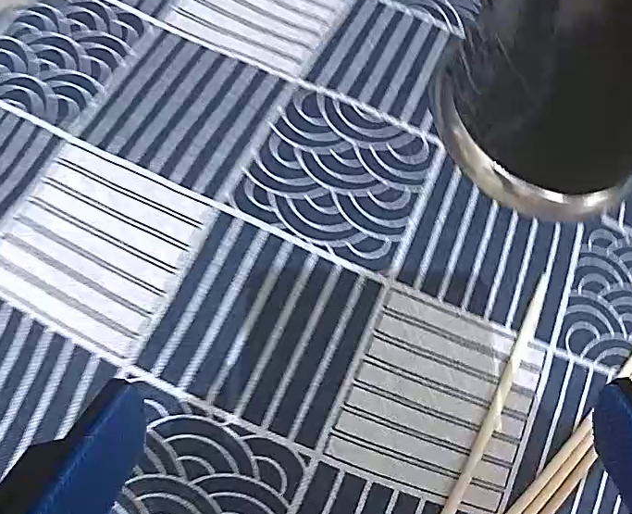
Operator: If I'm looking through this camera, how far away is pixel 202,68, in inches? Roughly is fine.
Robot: 10 in
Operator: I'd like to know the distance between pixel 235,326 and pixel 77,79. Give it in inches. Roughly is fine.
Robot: 5 in
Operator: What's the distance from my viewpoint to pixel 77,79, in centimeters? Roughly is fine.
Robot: 24 cm
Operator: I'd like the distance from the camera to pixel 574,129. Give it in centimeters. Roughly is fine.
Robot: 20 cm
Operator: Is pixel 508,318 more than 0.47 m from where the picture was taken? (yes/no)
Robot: no
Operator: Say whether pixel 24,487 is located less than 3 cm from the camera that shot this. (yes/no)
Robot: no
